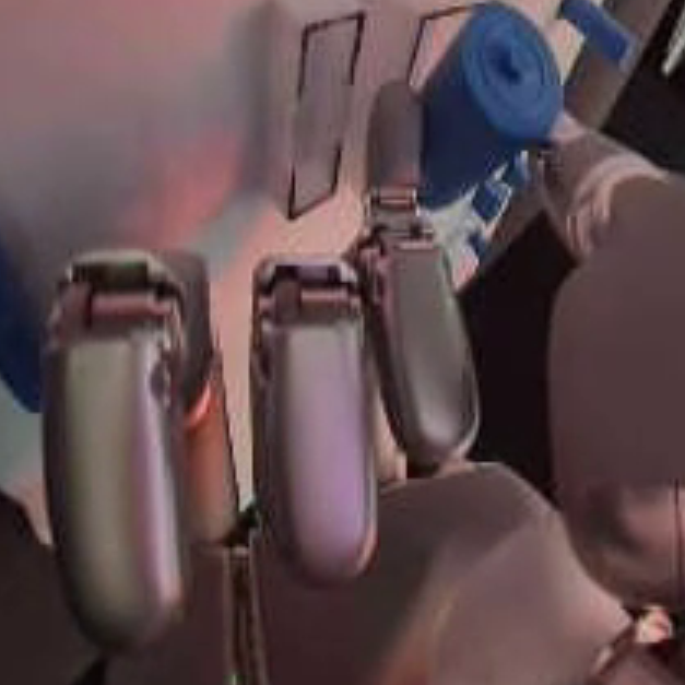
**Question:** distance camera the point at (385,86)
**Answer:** 11.6 centimetres.

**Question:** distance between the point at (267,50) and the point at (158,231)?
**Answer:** 4.9 centimetres.

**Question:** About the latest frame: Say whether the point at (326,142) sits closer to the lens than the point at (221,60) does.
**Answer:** No.

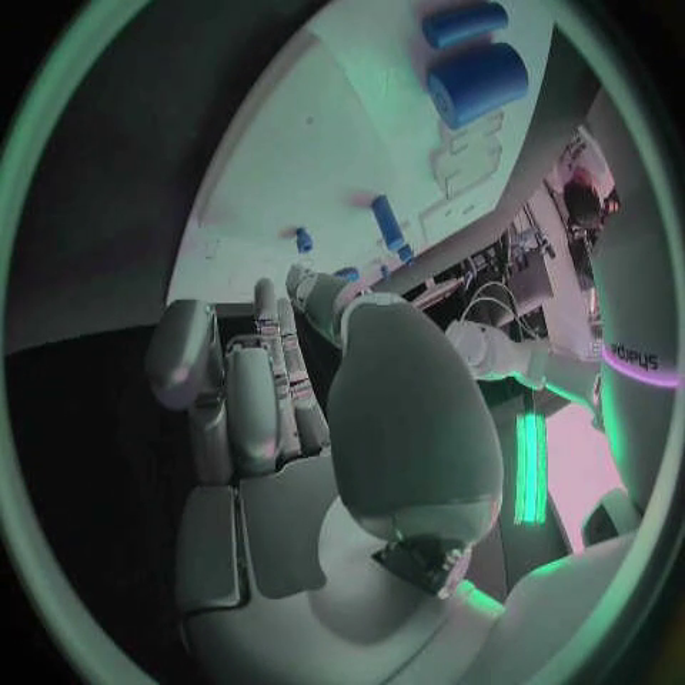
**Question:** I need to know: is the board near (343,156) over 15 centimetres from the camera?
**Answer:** No.

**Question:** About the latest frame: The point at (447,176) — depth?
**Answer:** 13.4 centimetres.

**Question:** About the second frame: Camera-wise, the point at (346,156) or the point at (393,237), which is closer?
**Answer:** The point at (346,156).

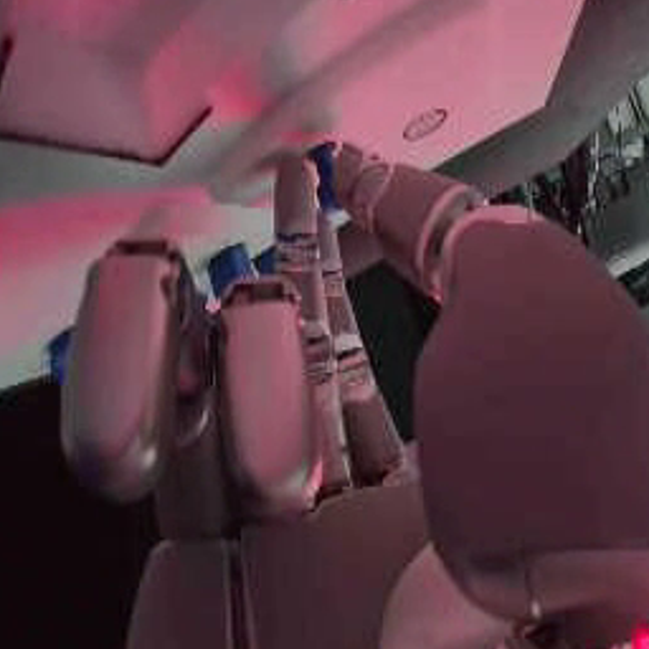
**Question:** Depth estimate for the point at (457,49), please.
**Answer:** 9.9 centimetres.

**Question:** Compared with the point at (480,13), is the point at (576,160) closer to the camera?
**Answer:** No.

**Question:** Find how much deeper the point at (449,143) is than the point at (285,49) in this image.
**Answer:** 11.4 centimetres.

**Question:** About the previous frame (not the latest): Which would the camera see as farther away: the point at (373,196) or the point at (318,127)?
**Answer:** The point at (373,196).

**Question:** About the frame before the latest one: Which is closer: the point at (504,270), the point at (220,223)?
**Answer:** The point at (220,223).

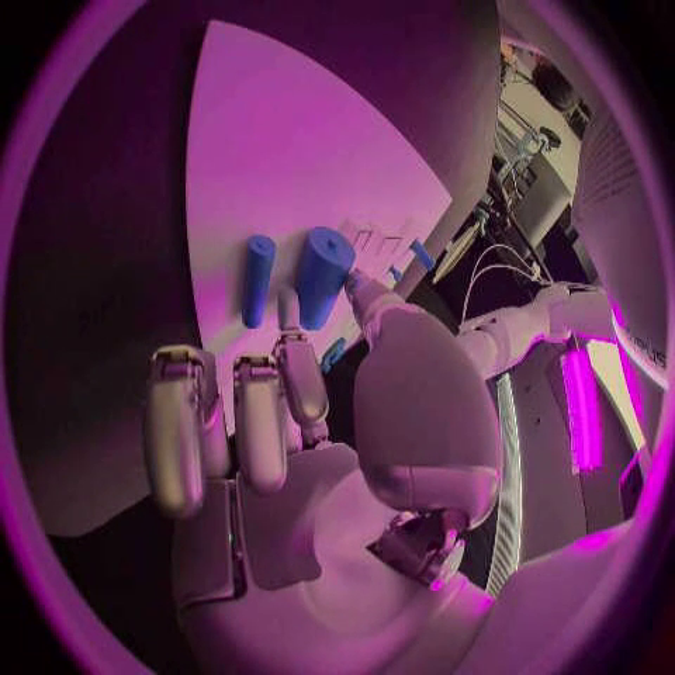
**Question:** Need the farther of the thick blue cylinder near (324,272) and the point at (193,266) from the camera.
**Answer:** The thick blue cylinder near (324,272).

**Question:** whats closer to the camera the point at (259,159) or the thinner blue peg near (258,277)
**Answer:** The point at (259,159).

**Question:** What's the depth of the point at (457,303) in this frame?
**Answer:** 225.7 centimetres.

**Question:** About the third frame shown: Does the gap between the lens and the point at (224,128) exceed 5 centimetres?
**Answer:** Yes.

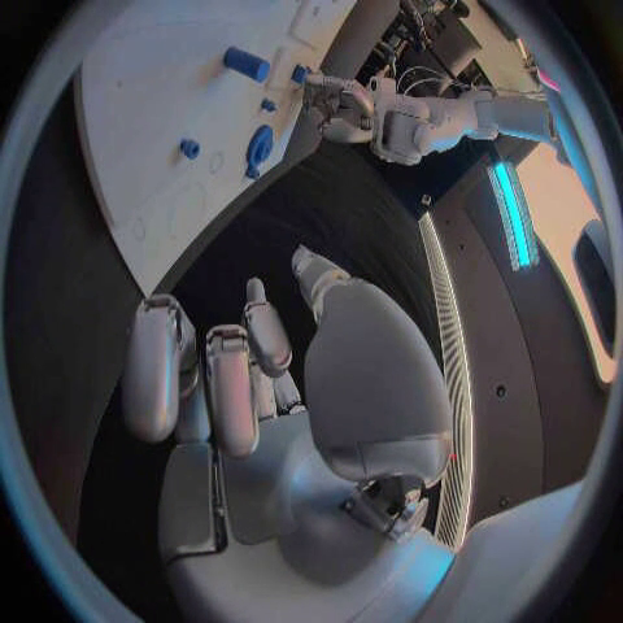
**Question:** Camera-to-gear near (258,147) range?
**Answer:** 22.8 centimetres.

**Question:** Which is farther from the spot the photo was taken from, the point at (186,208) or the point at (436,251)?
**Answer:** The point at (436,251).

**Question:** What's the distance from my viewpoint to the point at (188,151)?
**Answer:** 9.9 centimetres.

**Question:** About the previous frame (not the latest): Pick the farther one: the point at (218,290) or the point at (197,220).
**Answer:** The point at (218,290).

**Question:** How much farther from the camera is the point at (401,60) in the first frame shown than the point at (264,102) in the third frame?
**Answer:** 2.3 centimetres.

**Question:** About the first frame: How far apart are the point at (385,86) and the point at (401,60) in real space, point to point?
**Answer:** 0.8 centimetres.

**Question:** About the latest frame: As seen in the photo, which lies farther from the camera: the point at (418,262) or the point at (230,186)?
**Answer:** The point at (418,262).

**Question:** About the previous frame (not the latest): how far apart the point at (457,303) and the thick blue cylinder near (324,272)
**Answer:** 277.5 centimetres.

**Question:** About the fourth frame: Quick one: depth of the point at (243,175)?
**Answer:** 6.5 centimetres.

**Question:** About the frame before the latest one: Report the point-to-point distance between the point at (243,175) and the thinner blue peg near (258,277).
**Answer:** 4.2 centimetres.

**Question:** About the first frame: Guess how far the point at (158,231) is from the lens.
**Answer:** 11.8 centimetres.

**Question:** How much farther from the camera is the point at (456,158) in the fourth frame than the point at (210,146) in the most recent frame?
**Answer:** 3.4 centimetres.

